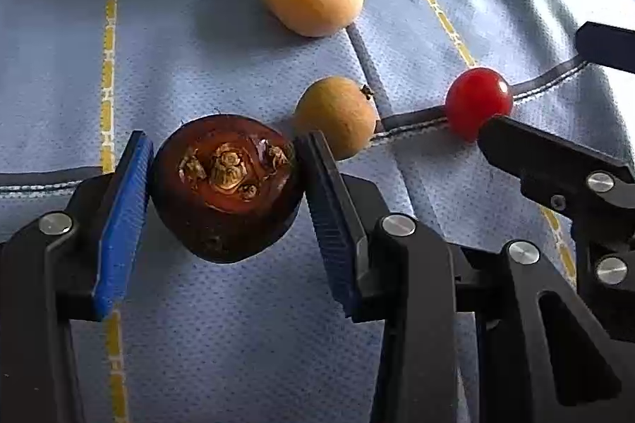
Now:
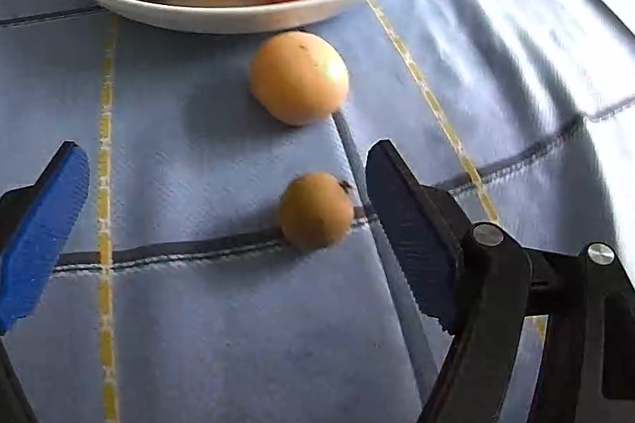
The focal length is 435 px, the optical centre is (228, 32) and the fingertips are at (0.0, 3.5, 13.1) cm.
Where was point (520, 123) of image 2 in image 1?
[534, 50]
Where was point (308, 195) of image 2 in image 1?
[329, 98]
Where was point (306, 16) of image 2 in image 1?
out of view
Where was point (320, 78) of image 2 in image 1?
out of view
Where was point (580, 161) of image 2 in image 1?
[595, 94]
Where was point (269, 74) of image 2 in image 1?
out of view
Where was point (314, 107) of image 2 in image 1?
[329, 17]
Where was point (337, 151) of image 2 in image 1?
[353, 64]
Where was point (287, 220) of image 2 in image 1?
[305, 128]
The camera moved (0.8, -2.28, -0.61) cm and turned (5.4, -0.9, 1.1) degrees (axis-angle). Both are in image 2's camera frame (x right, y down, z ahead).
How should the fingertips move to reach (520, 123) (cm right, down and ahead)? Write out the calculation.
Same point in image 1: (534, 50)
Lens distortion: too large to triangulate
Estimated depth ≈ 17.9 cm
Right of the camera ≈ 14.6 cm
Down from the camera ≈ 4.5 cm
From the fingertips = (right, down, depth) - fingertips = (14.6, 4.5, 17.9) - (0.0, 3.5, 13.1) = (14.6, 1.0, 4.8) cm
Would the fingertips close on that exact spot? no
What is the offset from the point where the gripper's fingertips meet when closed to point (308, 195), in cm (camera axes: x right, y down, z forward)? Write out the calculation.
Same point in image 1: (329, 98)
Lens distortion: too large to triangulate
Estimated depth ≈ 14.3 cm
Right of the camera ≈ 2.8 cm
Down from the camera ≈ 5.7 cm
From the fingertips = (right, down, depth) - fingertips = (2.8, 5.7, 14.3) - (0.0, 3.5, 13.1) = (2.8, 2.2, 1.2) cm
Would the fingertips close on that exact spot? no
